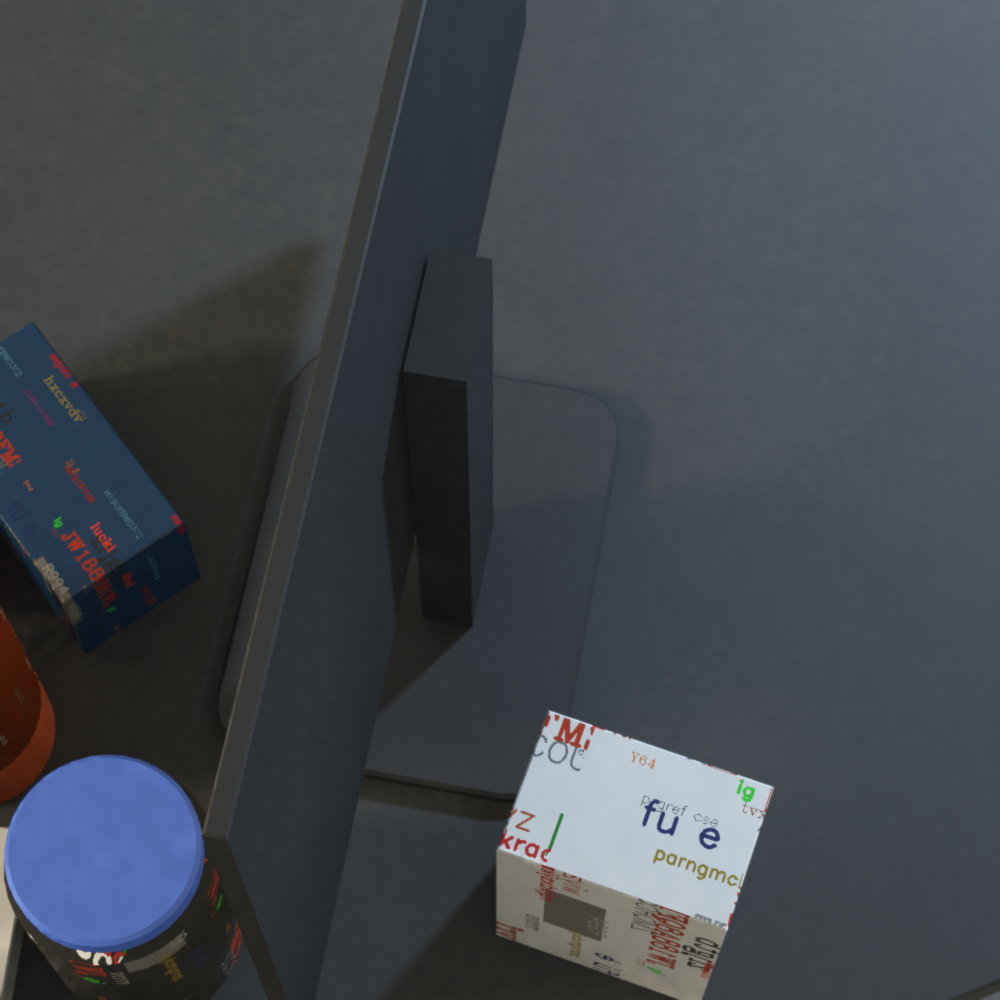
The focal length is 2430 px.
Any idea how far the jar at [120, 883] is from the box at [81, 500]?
222 mm

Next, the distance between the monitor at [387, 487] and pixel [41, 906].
224 mm

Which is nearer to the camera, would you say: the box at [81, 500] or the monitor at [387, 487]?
The monitor

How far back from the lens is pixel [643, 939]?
1050 mm

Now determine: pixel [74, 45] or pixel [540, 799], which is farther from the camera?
Pixel [74, 45]

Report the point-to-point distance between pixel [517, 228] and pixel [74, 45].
268 mm

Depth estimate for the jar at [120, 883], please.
997 mm

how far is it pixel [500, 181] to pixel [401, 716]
307 mm

